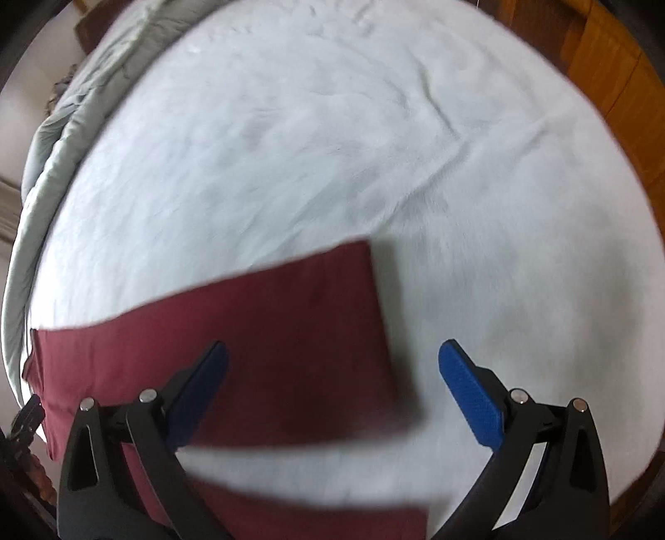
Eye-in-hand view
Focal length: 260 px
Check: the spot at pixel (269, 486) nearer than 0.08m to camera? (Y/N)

N

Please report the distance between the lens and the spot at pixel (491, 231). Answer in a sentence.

From where the picture was taken, the spot at pixel (491, 231) is about 0.142m away.

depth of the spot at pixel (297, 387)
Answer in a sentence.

From where the picture was taken, the spot at pixel (297, 387) is about 0.149m away.

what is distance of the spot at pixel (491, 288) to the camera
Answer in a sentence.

The spot at pixel (491, 288) sits 0.135m from the camera.

